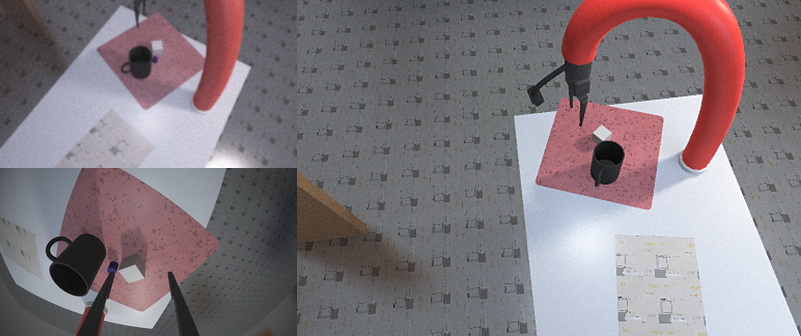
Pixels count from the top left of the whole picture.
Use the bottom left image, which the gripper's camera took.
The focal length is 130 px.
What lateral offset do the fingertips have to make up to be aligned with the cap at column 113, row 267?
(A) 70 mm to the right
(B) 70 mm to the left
B
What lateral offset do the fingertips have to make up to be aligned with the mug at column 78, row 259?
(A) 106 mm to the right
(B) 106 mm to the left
B
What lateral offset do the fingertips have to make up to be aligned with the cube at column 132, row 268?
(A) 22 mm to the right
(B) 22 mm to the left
B
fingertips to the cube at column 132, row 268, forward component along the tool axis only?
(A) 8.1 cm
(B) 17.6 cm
A
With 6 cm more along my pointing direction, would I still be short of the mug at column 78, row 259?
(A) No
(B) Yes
A
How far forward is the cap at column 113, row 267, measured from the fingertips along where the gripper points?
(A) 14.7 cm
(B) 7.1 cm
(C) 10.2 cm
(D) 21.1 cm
C
